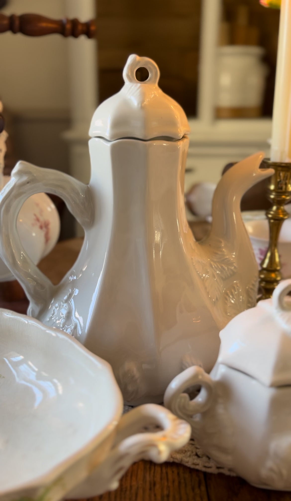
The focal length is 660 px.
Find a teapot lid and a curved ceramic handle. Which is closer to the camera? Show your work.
Teapot lid: pixel (139, 108), depth ~ 44.7 cm
Curved ceramic handle: pixel (137, 446), depth ~ 35.0 cm
Depths: 35.0 < 44.7
Closer to the camera: curved ceramic handle
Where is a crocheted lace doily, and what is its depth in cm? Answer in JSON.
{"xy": [194, 457], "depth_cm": 43.8}
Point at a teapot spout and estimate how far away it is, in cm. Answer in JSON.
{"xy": [233, 198], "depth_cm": 52.3}
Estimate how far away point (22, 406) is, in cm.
43.2
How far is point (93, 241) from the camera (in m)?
0.481
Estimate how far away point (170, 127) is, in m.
0.454
